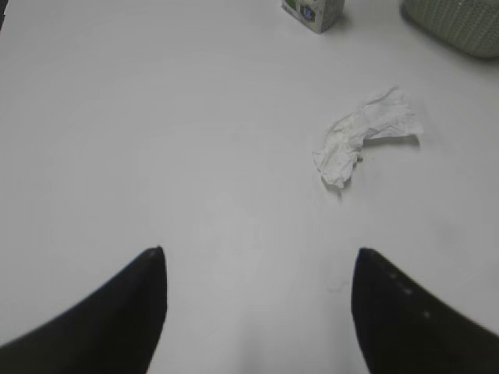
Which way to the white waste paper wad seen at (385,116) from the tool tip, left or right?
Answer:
Right
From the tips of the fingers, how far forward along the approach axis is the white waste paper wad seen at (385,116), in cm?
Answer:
26 centimeters
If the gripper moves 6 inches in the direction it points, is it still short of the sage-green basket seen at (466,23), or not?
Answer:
Yes
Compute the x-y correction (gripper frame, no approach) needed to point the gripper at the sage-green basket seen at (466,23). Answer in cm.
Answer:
21 centimeters to the right and 8 centimeters up
